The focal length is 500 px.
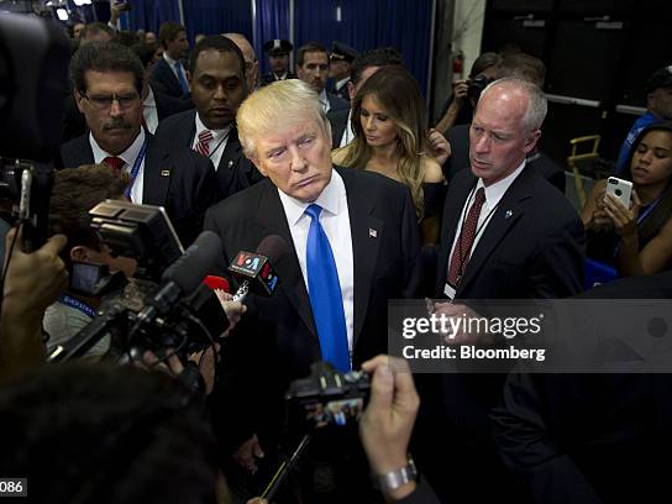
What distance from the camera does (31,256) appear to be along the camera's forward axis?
110cm

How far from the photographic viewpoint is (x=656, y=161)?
2530 millimetres

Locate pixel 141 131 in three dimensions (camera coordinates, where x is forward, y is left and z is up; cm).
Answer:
(234, 92, 57)

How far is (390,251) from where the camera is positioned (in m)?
1.84

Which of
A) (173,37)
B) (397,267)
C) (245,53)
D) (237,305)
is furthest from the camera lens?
(173,37)

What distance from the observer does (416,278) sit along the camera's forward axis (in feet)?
6.31

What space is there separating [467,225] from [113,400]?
1.79 m

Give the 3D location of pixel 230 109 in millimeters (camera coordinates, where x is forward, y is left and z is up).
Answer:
(2882, 615, 830)

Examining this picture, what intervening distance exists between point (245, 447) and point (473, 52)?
8181mm

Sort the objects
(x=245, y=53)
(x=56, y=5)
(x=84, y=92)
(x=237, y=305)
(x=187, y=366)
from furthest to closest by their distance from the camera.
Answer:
(x=56, y=5) → (x=245, y=53) → (x=84, y=92) → (x=237, y=305) → (x=187, y=366)

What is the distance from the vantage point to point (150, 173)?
228 centimetres

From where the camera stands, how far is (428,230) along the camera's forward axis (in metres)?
2.77

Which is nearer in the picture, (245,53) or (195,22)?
(245,53)

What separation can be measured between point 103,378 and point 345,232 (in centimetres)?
127

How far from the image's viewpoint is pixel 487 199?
6.92ft

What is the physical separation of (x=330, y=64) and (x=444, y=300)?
3.78 meters

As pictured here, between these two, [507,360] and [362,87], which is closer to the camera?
[507,360]

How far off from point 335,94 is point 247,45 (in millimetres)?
1359

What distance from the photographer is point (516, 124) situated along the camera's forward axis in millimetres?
2040

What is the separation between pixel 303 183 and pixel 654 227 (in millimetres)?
1825

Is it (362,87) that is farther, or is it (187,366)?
(362,87)

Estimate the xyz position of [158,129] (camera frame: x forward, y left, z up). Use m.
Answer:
(3.25, 1.17, 0.81)

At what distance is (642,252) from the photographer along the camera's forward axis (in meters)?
2.46
